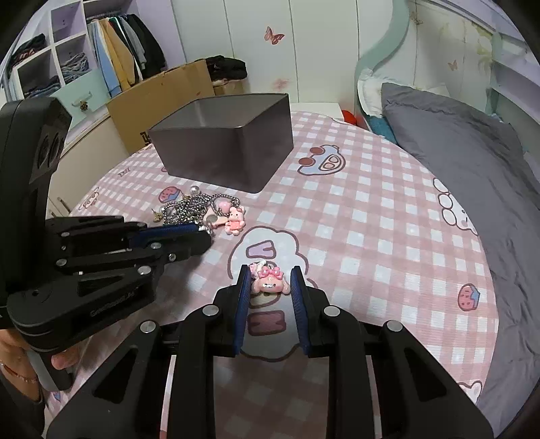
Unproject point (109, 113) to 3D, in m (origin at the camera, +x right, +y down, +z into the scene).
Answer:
(-0.777, -0.520, 0.694)

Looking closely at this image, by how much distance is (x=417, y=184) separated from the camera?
0.171 metres

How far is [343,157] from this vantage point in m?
0.213

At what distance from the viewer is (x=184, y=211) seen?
0.187 metres

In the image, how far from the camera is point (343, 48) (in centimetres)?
87.1

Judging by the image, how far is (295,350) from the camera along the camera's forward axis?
0.331 feet

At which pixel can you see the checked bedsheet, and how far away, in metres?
[354,220], 0.154 metres

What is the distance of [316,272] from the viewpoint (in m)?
0.131

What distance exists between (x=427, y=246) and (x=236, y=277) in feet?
0.481

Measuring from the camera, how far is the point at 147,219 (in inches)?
7.56

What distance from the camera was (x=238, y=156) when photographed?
0.540 feet

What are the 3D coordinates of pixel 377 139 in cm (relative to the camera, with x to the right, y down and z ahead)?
(14.3, -10.6, 23.4)

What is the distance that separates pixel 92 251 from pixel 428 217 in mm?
264

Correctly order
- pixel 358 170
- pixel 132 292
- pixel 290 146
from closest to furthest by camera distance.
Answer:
pixel 132 292 < pixel 358 170 < pixel 290 146

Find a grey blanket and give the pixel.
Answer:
(473, 162)

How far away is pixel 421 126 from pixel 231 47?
46.02 inches

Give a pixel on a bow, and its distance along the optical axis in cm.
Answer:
[271, 272], 12.7 cm

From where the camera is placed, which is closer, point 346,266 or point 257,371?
point 257,371

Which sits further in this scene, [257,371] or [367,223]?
[367,223]

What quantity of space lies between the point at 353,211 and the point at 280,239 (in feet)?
0.211
